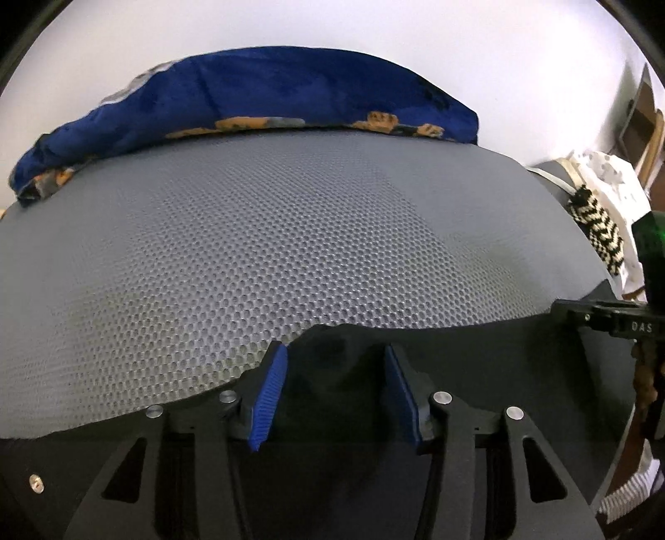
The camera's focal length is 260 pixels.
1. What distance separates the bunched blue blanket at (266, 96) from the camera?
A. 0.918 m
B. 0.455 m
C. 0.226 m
C
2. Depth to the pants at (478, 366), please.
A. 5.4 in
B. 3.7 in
A
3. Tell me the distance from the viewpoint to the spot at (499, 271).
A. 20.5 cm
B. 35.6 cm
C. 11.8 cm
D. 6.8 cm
A
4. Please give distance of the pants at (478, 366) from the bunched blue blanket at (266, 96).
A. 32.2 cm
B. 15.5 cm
A
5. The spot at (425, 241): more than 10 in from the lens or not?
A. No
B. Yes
A
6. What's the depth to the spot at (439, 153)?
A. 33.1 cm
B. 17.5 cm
A
